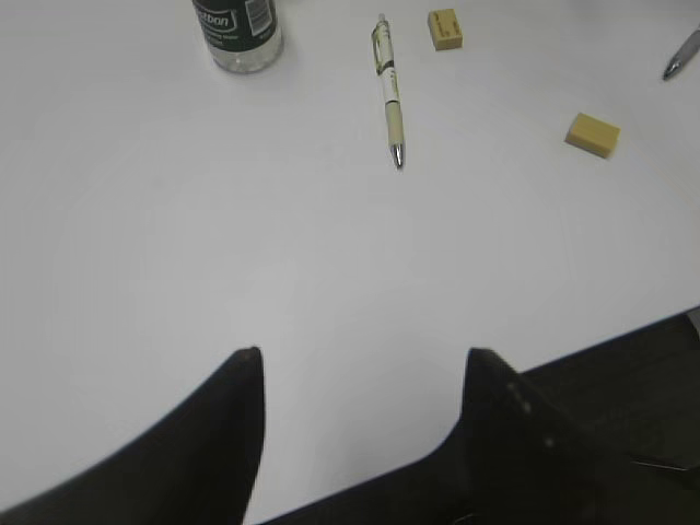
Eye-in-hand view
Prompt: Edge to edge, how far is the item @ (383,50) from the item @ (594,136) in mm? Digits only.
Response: 115

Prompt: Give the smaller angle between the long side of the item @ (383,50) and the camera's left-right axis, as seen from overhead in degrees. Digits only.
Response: 84

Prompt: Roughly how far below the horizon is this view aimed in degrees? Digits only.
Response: 67

